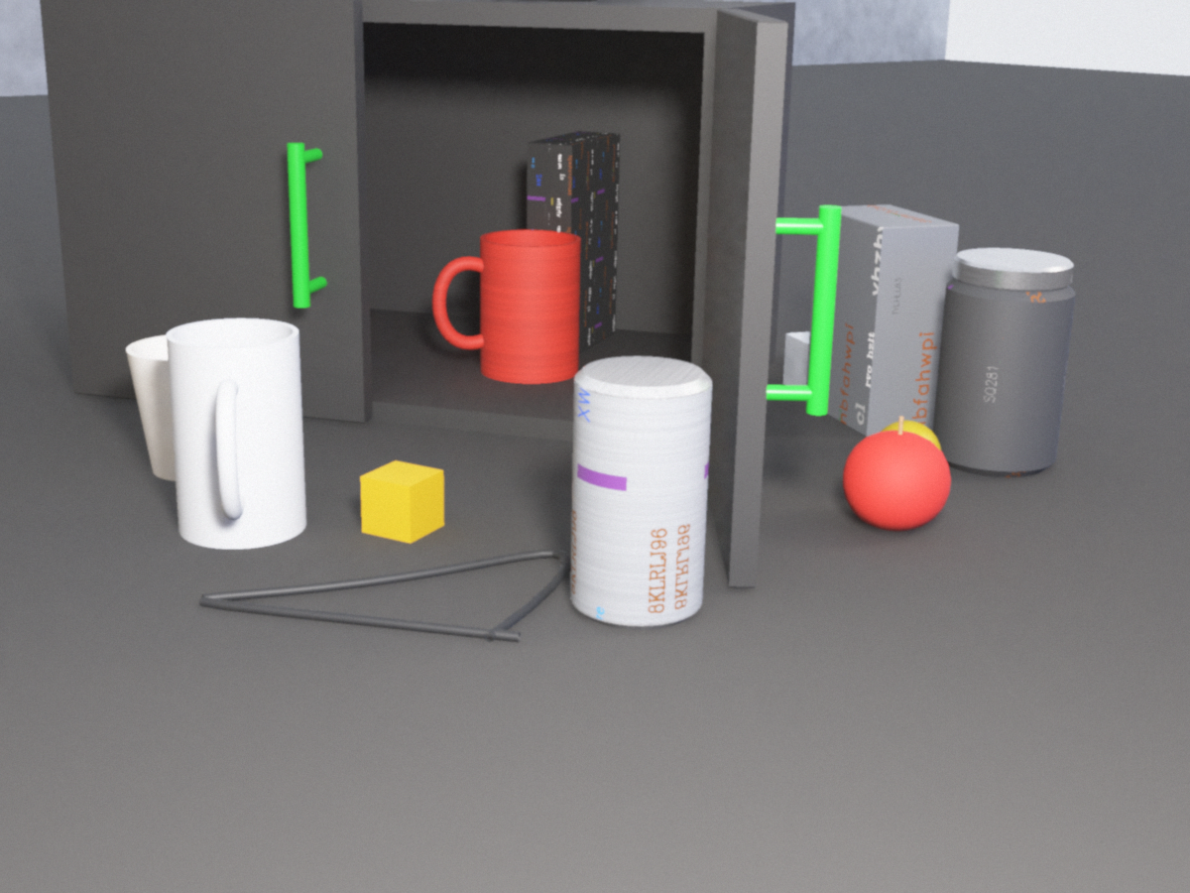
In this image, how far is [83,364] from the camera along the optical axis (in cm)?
109.1

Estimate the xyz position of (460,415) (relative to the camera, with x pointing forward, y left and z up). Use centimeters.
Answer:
(103.7, 9.3, 2.2)

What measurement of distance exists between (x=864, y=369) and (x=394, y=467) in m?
0.357

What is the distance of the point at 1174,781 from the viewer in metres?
0.602

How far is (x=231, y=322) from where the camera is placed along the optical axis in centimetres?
85.0

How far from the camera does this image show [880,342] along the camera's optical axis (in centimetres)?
102.4

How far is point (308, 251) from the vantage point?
3.334 feet

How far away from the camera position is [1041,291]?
92.8 centimetres

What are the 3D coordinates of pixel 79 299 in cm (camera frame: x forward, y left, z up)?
(107.6, 36.8, 10.5)

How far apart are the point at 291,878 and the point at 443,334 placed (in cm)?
63.1

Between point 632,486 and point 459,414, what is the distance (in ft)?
1.161

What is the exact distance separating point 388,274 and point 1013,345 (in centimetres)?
59.7

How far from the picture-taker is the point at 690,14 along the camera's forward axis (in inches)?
36.14

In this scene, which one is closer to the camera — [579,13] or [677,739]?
[677,739]

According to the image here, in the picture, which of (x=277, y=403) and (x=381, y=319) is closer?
(x=277, y=403)

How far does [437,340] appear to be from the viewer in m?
1.227
